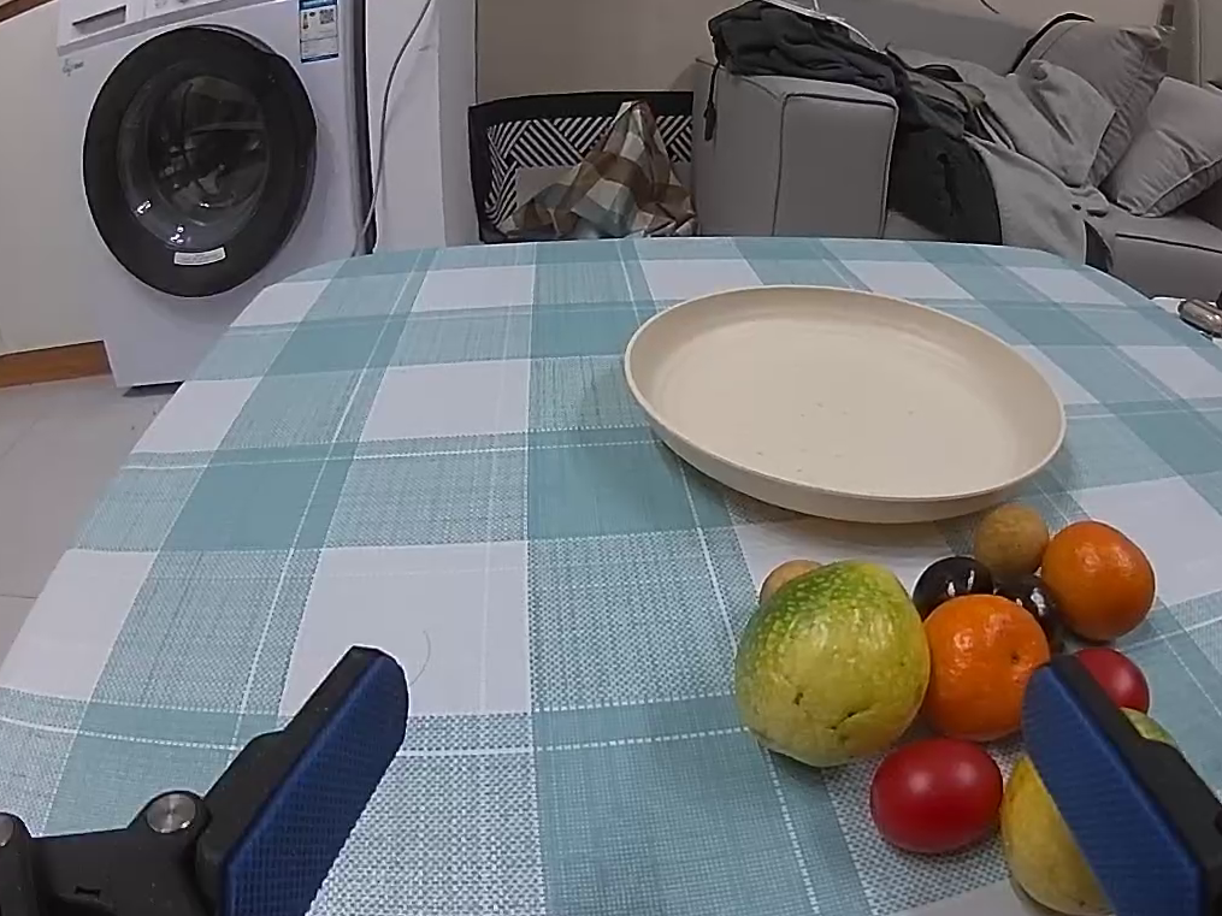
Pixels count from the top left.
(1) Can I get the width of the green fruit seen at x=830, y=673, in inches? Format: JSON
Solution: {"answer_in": 1.9}
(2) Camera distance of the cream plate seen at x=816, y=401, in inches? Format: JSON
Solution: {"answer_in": 13.5}
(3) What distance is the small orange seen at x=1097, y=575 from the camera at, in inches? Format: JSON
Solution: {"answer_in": 8.1}
